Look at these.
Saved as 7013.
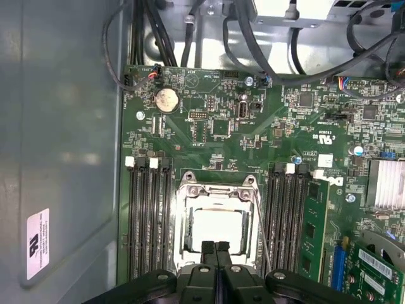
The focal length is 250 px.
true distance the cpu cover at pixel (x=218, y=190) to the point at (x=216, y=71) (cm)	10.5
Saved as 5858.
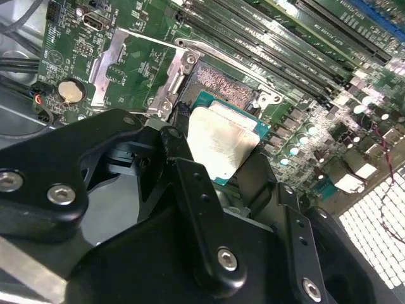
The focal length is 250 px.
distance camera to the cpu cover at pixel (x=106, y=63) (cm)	15.7
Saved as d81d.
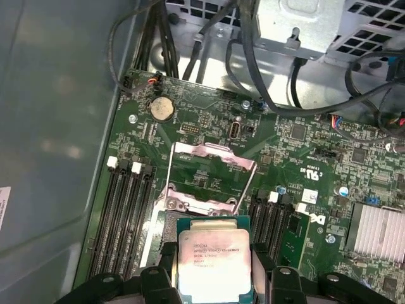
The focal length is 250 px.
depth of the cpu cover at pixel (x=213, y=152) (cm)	22.1
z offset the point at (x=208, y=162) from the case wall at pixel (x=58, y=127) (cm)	7.7
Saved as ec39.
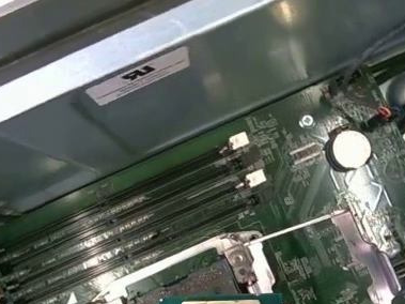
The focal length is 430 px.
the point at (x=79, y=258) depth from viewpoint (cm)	22.1
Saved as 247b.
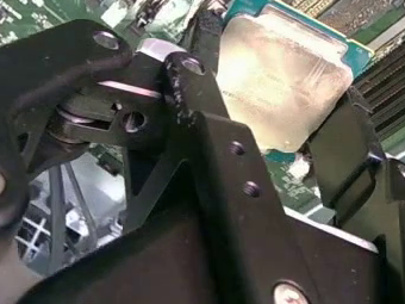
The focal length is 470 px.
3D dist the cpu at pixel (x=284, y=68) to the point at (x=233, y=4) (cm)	2.4
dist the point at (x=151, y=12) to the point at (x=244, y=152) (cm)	13.7
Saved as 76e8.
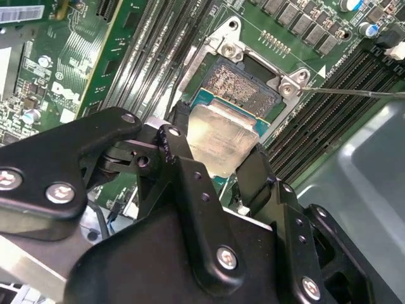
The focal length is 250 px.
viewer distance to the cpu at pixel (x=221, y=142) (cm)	14.4
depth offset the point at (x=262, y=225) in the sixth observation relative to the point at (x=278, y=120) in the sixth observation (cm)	-8.9
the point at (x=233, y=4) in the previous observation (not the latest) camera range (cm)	12.8
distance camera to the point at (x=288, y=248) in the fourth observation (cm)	22.3
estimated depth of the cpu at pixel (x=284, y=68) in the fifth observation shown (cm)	13.7
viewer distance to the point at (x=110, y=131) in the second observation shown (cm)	9.0
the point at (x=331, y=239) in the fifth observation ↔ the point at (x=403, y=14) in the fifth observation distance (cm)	14.6
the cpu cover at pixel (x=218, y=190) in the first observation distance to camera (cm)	22.3
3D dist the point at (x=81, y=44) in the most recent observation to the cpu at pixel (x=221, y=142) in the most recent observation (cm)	10.9
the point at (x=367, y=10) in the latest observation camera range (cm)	14.4
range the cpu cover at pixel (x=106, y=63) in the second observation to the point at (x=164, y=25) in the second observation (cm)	5.9
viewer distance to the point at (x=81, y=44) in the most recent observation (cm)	15.8
